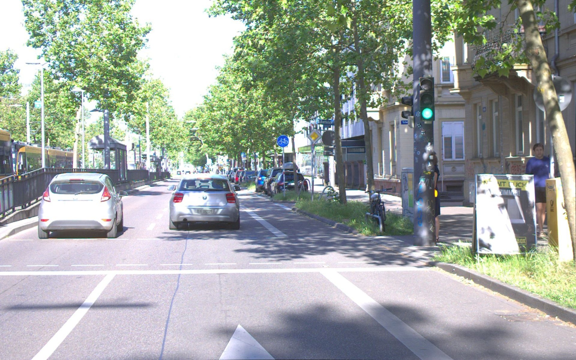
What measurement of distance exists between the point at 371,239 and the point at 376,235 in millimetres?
377

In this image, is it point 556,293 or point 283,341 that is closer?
point 283,341

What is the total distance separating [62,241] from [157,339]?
1392 centimetres

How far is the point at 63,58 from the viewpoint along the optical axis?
4662cm

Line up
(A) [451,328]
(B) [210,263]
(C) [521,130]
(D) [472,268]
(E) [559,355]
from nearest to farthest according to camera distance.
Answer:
1. (E) [559,355]
2. (A) [451,328]
3. (D) [472,268]
4. (B) [210,263]
5. (C) [521,130]

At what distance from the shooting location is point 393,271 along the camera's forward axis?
15.3 metres

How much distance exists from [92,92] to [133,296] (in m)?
35.8

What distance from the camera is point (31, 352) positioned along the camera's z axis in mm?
8428

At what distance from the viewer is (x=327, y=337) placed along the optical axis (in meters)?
9.34

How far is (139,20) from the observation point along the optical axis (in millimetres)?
50802

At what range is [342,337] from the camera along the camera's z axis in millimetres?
9295

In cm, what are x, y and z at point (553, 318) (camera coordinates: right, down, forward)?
(273, 145, 1052)

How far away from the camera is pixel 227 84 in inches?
2949

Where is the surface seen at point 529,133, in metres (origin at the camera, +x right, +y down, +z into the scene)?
(7.69, -1.33, 32.52)

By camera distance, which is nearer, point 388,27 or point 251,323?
point 251,323

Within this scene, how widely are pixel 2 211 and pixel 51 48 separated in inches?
1055

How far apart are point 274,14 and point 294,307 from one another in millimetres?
18863

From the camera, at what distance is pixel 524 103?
32.6 meters

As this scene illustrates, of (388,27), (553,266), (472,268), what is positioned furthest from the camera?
(388,27)

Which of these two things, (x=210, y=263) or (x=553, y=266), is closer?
(x=553, y=266)

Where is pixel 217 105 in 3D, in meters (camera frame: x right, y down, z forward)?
(-4.96, -5.13, 74.91)

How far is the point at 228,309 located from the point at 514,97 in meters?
23.3

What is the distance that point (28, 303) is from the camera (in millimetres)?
11645
